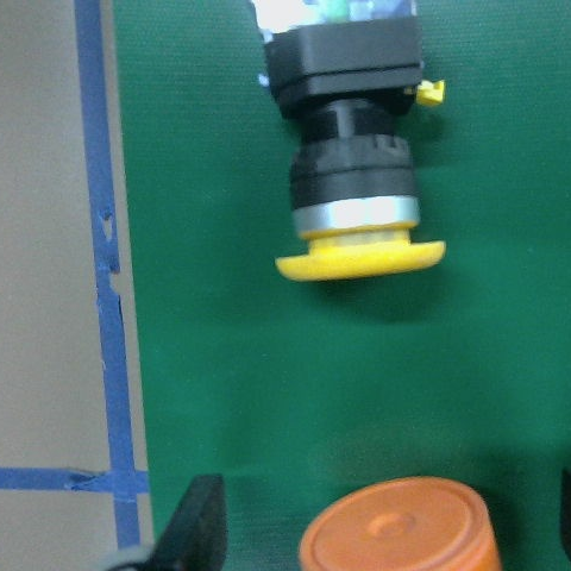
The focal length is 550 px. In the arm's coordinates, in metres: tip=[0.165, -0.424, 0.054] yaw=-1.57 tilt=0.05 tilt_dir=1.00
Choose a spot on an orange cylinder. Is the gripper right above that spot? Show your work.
Orange cylinder: pixel (396, 528)
Spot straight below the gripper: (389, 484)
Offset right in the image ≈ 0.001 m
Offset up in the image ≈ 0.002 m
Image right, in the arm's axes = (cos(yaw), sin(yaw)) = (cos(-1.57), sin(-1.57)) = (0.001, -1.000)
Image up, in the arm's axes = (-sin(yaw), cos(yaw)) = (1.000, 0.001)
Move = offset right × image right + offset up × image up = 0.001 × (0.001, -1.000) + 0.002 × (1.000, 0.001) = (0.002, -0.001) m
Target = tip + move = (0.165, -0.424) + (0.002, -0.001) = (0.167, -0.425) m
Length of the move = √(0.002² + (-0.001)²) = 0.002 m
Lined up (within 0.02 m)? 0.002 < 0.02, so yes
